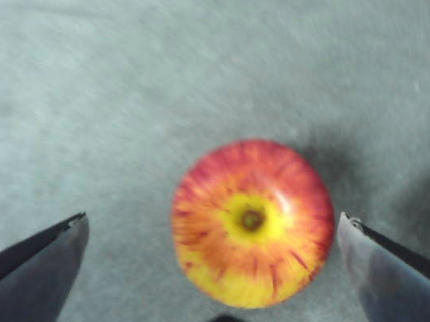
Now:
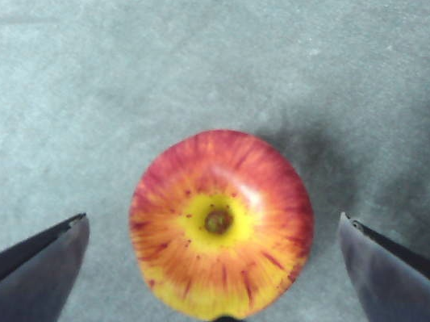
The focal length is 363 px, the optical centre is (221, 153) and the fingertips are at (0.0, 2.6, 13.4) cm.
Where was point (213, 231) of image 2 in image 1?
[247, 228]
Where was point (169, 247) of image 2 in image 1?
[208, 235]
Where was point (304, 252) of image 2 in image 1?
[324, 256]
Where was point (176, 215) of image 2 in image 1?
[217, 208]
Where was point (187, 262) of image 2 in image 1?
[223, 251]
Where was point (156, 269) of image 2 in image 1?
[195, 253]
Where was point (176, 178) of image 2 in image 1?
[221, 177]
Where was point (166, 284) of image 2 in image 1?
[202, 267]
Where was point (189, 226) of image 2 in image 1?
[227, 220]
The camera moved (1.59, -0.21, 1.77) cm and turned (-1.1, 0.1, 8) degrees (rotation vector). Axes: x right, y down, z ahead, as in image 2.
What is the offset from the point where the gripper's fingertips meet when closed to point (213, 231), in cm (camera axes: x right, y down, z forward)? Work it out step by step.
In image 1: (247, 228)
Lens distortion: small
Without the rotation = (247, 228) rotated by (1.1, -0.1, -8) degrees = (256, 216)
Shift in x = 256 - 213 = 43 px
Pixels from centre = 256 - 221 = 35 px
Depth = (focal length × move right - pixels from centre × move ahead) / shift = (363 × 1.59 - 35 × 1.77) / 43 = (577.17 - 61.95) / 43 = 515.22 / 43 = 12.0 cm
Right of the camera = (x - centre x) × depth / focal length = (213 - 221) × 12.0 / 363 = -0.3 cm
Down from the camera = (y - centre y) × depth / focal length = (231 - 153) × 12.0 / 363 = 2.6 cm
Offset = (right, down, depth) - fingertips = (-0.3, 2.6, 12.0) - (0.0, 2.6, 13.4) = (-0.3, 0.0, -1.4) cm
Between the fingers? yes
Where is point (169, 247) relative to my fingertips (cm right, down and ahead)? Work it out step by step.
In image 1: (208, 235)
Lens distortion: small
Without the rotation = (208, 235) rotated by (1.1, -0.1, -8) degrees = (218, 229)
Shift in x = 218 - 169 = 49 px
Pixels from centre = 218 - 221 = -3 px
Depth = (focal length × move right - pixels from centre × move ahead) / shift = (363 × 1.59 - (-3) × 1.77) / 49 = (577.17 - (-5.31)) / 49 = 582.48 / 49 = 11.9 cm
Right of the camera = (x - centre x) × depth / focal length = (169 - 221) × 11.9 / 363 = -1.7 cm
Down from the camera = (y - centre y) × depth / focal length = (247 - 153) × 11.9 / 363 = 3.1 cm
Offset = (right, down, depth) - fingertips = (-1.7, 3.1, 11.9) - (0.0, 2.6, 13.4) = (-1.7, 0.5, -1.5) cm
Between the fingers? yes
